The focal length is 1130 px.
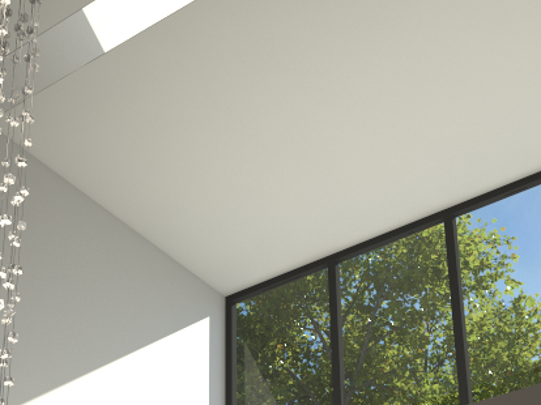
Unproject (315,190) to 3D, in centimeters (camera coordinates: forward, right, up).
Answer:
(732, 28, 6)

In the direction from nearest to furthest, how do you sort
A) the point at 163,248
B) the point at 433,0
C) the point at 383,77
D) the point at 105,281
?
the point at 433,0
the point at 383,77
the point at 105,281
the point at 163,248

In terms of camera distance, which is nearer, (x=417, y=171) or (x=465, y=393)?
(x=465, y=393)

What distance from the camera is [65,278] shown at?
6803mm

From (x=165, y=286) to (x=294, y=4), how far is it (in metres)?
2.31

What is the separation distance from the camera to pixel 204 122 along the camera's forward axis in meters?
6.80

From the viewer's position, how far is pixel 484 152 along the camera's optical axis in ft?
23.2

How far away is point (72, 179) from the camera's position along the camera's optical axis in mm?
7184

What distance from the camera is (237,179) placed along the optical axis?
7.22 meters

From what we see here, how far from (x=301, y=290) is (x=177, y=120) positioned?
1.72 metres

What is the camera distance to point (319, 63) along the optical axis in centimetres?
646

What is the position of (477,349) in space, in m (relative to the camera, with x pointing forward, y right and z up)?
(6.84, 1.25, -0.87)

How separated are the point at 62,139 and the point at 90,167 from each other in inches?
11.7

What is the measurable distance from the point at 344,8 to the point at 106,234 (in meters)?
2.16

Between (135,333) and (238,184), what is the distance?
3.70ft

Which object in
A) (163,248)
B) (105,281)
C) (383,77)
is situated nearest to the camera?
(383,77)

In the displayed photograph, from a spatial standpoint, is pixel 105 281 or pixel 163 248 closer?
pixel 105 281

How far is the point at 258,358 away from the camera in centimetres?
783

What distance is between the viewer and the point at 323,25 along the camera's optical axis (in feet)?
20.5

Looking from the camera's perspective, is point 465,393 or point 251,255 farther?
point 251,255

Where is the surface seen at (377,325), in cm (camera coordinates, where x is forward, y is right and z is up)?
(738, 69, -79)

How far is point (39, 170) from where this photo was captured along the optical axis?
6.99m

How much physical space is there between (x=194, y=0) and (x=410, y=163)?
5.69 feet
